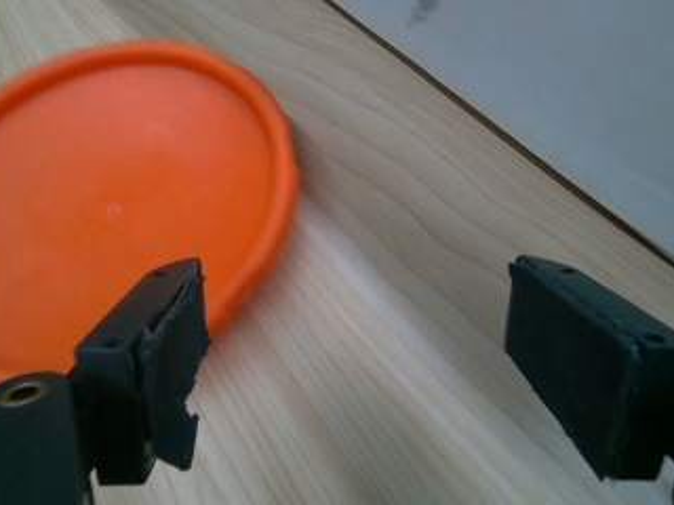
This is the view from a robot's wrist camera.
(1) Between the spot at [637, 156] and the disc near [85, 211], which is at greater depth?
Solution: the disc near [85, 211]
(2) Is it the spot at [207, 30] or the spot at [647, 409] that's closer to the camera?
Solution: the spot at [647, 409]
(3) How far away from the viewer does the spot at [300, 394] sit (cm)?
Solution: roughly 14.5 cm
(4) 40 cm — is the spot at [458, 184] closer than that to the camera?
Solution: yes
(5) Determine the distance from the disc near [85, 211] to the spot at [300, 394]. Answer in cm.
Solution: roughly 11.3 cm
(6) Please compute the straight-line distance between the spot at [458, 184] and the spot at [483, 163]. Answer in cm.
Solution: roughly 1.4 cm
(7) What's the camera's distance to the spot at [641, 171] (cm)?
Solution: roughly 14.5 cm
